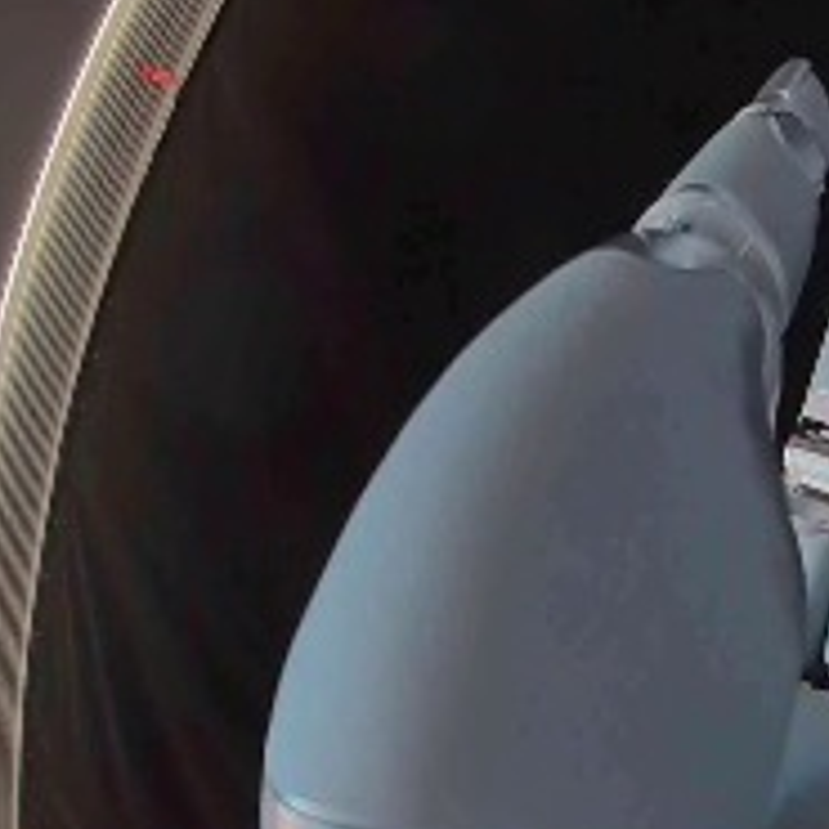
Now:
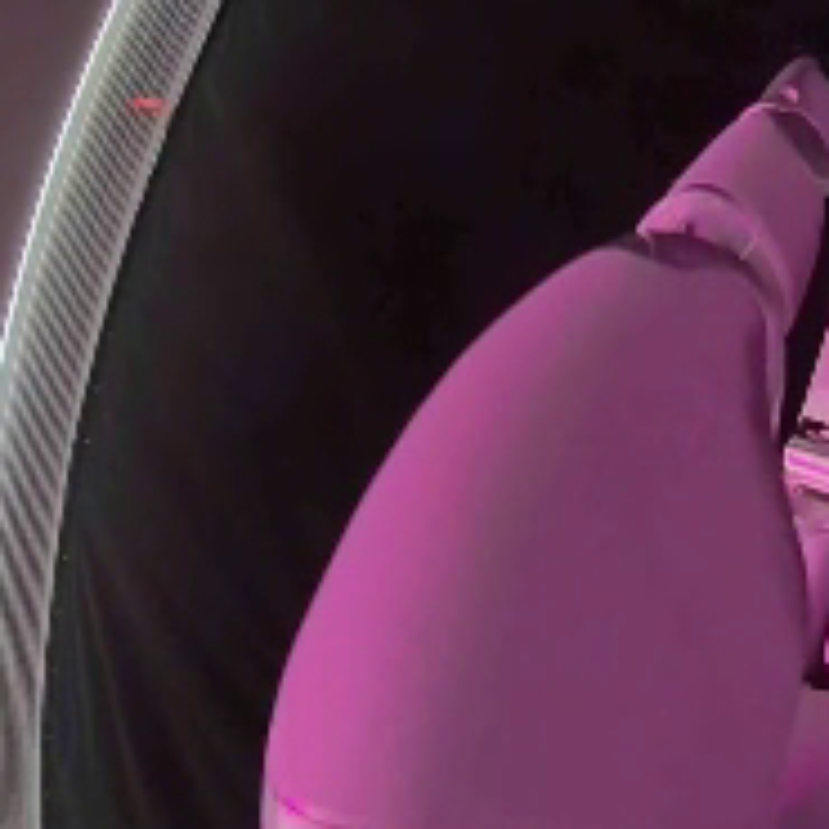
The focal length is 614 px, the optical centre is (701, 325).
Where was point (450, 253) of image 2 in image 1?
[453, 248]
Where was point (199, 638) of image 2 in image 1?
[189, 610]
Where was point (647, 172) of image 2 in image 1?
[644, 171]
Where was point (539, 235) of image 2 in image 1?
[542, 237]
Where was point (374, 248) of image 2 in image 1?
[378, 237]
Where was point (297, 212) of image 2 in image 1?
[303, 196]
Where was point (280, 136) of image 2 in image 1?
[288, 118]
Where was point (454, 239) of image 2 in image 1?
[458, 235]
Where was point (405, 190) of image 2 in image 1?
[411, 182]
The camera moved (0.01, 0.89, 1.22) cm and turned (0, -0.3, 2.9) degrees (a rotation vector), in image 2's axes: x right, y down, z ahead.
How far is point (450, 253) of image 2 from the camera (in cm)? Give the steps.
Same point in image 1: (453, 248)
Lens distortion: too large to triangulate
Estimated depth ≈ 67.9 cm
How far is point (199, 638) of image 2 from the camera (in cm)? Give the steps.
Same point in image 1: (189, 610)
Lens distortion: too large to triangulate
Estimated depth ≈ 65.6 cm
